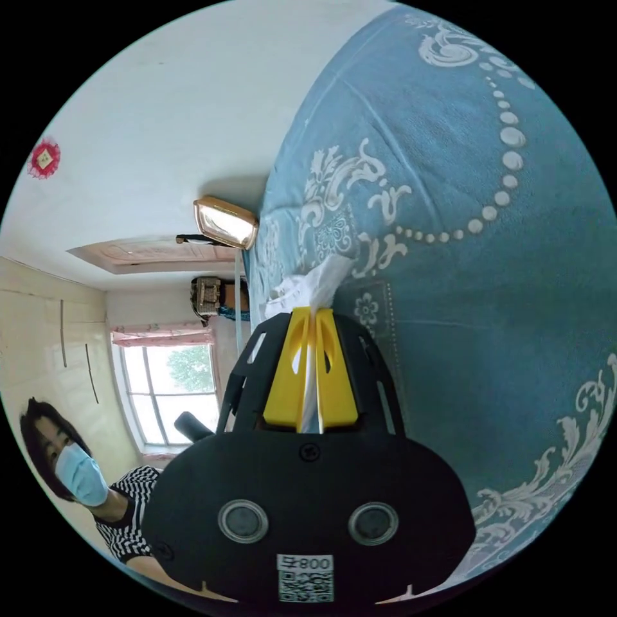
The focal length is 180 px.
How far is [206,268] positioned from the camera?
94.74 inches

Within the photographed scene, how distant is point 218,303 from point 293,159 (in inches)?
108.19

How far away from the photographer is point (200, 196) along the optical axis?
2.735 ft

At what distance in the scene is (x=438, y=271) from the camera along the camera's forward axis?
0.457 ft

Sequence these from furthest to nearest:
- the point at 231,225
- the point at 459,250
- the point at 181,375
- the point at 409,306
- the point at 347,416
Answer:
the point at 181,375 → the point at 231,225 → the point at 409,306 → the point at 459,250 → the point at 347,416

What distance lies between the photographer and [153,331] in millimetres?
2956

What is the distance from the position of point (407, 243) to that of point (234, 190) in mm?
1063

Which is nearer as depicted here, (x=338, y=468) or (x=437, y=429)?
(x=338, y=468)

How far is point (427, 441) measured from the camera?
13.7 cm

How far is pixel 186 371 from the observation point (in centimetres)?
344.1

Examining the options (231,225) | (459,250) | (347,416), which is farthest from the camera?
(231,225)

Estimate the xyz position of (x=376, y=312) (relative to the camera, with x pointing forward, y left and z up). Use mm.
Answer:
(221, -83, 0)

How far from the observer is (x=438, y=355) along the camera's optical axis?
14.1cm

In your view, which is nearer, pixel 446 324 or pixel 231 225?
pixel 446 324

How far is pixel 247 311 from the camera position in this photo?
308.5 cm

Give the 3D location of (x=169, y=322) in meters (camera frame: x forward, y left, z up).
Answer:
(3.101, 2.954, -0.207)

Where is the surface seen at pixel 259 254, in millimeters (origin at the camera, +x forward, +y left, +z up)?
(975, 291, 328)

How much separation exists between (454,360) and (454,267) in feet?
0.267

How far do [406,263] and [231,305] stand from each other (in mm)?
3162

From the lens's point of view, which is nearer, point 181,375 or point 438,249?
point 438,249

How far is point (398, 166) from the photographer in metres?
0.158

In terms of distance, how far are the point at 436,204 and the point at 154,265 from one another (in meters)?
3.178

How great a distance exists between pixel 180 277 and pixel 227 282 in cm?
85.5
